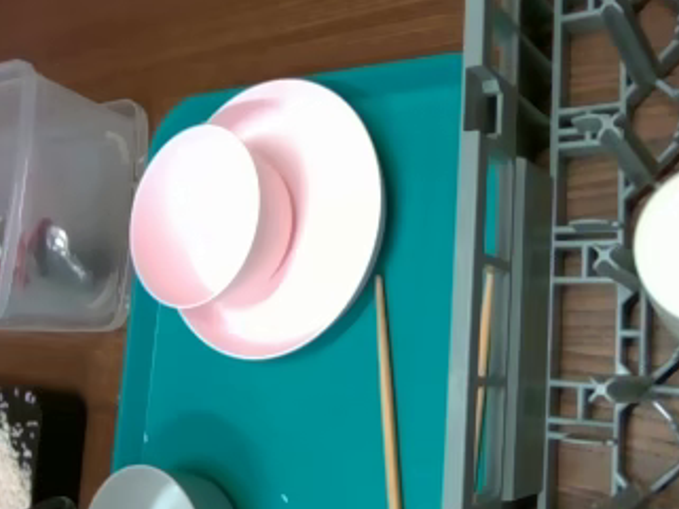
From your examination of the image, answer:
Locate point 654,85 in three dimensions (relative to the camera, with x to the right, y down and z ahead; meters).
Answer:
(0.159, -0.085, 0.335)

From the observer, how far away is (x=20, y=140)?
1.598 ft

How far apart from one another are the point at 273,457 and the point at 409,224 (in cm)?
17.4

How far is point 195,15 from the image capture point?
567 mm

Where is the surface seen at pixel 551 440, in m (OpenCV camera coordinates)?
(0.106, 0.093, 0.330)

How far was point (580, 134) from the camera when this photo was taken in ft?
1.141

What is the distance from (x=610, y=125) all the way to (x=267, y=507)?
0.319 metres

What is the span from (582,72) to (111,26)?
43.3cm

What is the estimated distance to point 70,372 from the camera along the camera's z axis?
0.588 meters

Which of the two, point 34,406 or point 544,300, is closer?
point 544,300

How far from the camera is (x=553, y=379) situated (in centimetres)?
33.3

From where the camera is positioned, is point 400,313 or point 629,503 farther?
point 400,313

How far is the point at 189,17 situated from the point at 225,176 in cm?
16.8

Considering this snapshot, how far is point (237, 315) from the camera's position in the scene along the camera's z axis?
1.541 ft

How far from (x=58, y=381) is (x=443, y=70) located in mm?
411

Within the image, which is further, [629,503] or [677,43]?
[677,43]

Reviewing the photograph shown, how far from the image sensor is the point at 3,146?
68.9 centimetres

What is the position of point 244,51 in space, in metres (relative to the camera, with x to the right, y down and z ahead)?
(-0.069, -0.150, 0.528)

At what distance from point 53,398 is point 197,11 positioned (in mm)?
325

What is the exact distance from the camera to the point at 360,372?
16.43 inches

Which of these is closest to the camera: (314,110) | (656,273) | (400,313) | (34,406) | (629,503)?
(656,273)

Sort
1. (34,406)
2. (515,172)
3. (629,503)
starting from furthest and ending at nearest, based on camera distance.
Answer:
(34,406)
(515,172)
(629,503)

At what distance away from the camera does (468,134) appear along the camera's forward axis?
11.40 inches
